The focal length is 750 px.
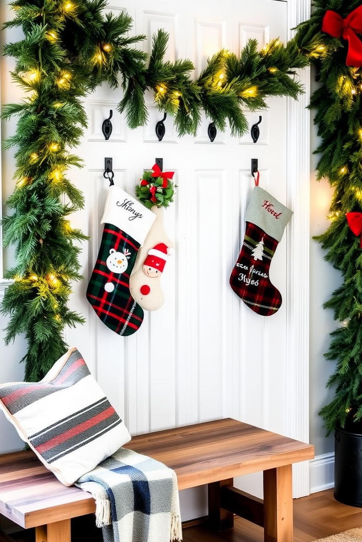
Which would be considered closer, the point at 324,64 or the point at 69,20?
the point at 69,20

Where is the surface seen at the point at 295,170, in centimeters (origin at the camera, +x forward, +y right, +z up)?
(328, 50, 44)

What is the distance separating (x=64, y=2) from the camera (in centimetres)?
248

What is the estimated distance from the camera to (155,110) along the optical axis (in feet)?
9.61

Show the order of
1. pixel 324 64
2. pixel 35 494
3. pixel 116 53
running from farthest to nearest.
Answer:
pixel 324 64 > pixel 116 53 > pixel 35 494

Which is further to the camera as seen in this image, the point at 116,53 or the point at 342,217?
the point at 342,217

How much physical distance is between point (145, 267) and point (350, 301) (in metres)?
1.03

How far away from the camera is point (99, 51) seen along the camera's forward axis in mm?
2614

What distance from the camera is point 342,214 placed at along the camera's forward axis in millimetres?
3356

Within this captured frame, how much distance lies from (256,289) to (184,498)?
36.0 inches

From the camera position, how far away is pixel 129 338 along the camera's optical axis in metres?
2.92

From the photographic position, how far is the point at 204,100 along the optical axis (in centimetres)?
291

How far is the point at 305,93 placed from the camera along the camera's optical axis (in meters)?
3.29

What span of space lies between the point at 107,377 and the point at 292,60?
1463 millimetres

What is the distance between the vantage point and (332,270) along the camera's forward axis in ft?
11.4

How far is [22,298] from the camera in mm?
2542

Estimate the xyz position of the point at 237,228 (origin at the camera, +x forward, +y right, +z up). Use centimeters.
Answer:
(317, 24, 18)

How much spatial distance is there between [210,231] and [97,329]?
644mm

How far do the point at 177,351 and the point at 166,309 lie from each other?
184 millimetres

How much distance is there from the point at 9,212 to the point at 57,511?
40.7 inches

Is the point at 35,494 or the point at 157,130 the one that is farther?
the point at 157,130

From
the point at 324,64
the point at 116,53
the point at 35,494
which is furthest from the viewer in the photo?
the point at 324,64

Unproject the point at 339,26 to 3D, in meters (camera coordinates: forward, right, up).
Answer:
(3.18, 0.67, 1.04)
